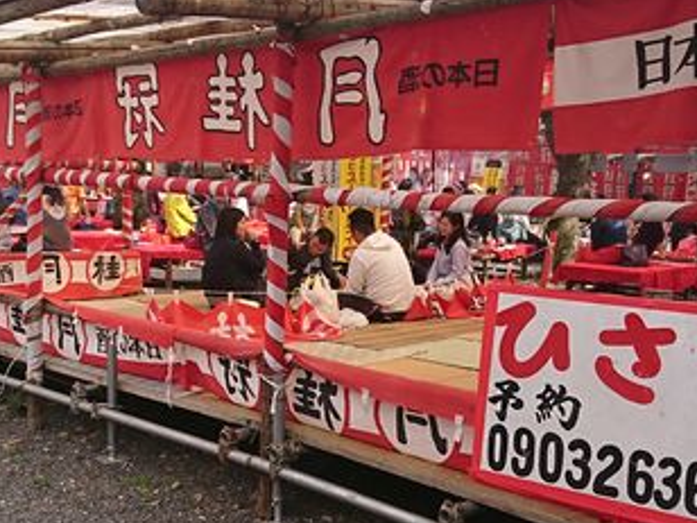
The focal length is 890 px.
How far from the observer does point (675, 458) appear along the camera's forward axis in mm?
2805

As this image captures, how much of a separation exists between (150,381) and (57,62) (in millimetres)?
3377

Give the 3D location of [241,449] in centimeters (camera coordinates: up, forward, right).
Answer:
(-146, 678, -83)

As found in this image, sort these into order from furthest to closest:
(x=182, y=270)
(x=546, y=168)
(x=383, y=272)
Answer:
1. (x=546, y=168)
2. (x=182, y=270)
3. (x=383, y=272)

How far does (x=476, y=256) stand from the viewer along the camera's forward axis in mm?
16880

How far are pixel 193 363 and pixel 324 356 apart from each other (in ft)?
4.17

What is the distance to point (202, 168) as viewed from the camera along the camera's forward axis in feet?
68.1

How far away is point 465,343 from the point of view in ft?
24.1

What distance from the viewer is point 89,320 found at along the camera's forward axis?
7591 millimetres

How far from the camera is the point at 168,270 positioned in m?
14.6

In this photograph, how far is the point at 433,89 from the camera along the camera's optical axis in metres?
5.63

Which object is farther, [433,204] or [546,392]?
[433,204]

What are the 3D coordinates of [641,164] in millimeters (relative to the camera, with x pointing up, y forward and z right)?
(2447, 23138, 7471)

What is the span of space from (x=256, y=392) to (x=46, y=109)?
4131 mm

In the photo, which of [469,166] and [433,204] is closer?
[433,204]

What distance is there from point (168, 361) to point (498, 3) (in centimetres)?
361

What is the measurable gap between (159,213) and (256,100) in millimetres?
14276

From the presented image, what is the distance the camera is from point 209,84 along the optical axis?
7074 mm

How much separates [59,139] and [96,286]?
6.33 ft

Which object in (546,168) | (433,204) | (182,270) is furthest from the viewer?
(546,168)

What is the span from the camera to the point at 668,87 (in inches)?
180

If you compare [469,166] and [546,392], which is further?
[469,166]

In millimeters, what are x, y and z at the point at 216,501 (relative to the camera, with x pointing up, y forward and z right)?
(-1801, 6528, -995)
